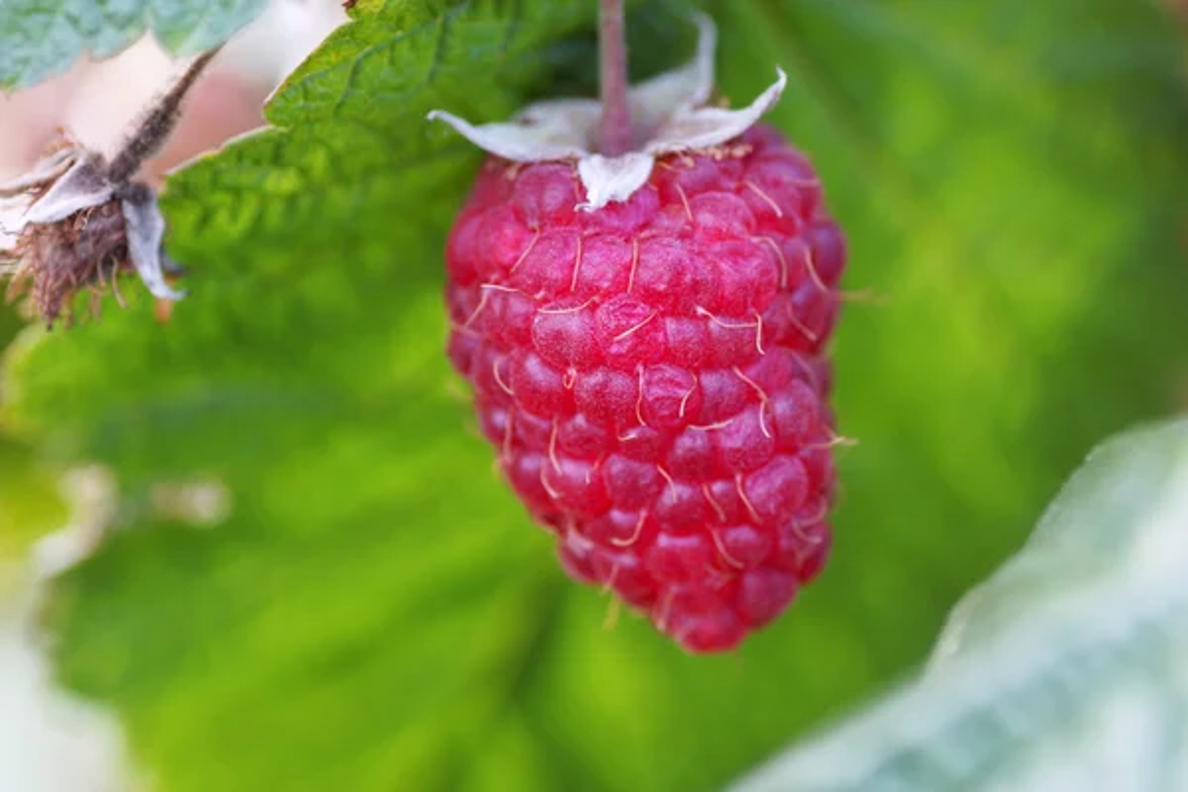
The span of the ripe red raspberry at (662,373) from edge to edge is 2 cm.
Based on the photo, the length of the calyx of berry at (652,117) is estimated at 2 cm.
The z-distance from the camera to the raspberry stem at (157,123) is 12 cm.
